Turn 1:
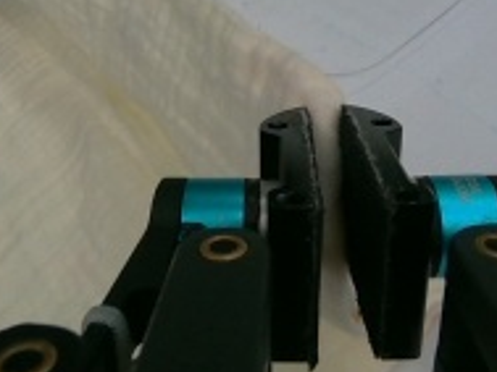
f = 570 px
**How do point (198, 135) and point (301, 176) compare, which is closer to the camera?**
point (301, 176)

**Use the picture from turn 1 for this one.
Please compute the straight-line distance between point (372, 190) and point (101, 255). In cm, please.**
roughly 14.3 cm

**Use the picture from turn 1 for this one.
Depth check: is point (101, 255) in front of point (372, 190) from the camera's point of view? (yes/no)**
no

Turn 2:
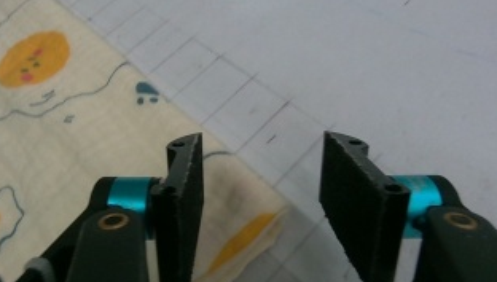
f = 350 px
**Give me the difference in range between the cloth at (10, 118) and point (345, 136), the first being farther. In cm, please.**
roughly 5.9 cm

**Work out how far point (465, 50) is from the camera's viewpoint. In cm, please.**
roughly 13.8 cm

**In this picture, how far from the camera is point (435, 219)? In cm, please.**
roughly 6.7 cm

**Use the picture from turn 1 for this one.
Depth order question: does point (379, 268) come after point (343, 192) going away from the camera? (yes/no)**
no

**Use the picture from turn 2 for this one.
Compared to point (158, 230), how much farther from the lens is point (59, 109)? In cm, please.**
roughly 8.2 cm

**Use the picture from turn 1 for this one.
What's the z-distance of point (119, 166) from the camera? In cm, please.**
roughly 22.8 cm

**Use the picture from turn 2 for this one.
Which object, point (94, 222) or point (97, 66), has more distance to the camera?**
point (97, 66)

